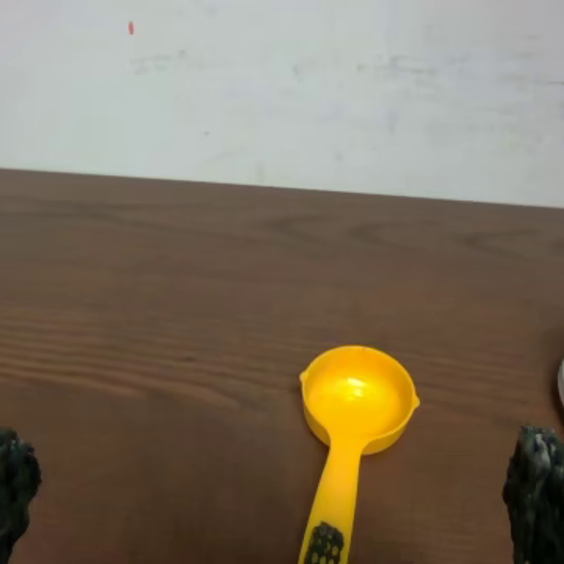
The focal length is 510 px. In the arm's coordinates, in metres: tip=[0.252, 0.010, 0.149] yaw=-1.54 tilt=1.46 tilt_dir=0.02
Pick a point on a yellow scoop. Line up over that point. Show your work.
Yellow scoop: pixel (357, 389)
Spot straight below the gripper: below the image
Error right in the image ≈ 0.058 m
Error up in the image ≈ 0.169 m
Image right, in the arm's axes = (cos(yaw), sin(yaw)) = (cos(-1.54), sin(-1.54)) = (0.031, -1.000)
Image up, in the arm's axes = (-sin(yaw), cos(yaw)) = (1.000, 0.031)
Move = error right * image right + error up * image up = 0.058 * (0.031, -1.000) + 0.169 * (1.000, 0.031) = (0.171, -0.053) m
Target = tip + move = (0.252, 0.010) + (0.171, -0.053) = (0.423, -0.043) m
Distance to move = sqrt(0.171^2 + (-0.053)^2) = 0.179 m
Lined up to begin with (within 0.02 m)? 0.179 >= 0.02, so no
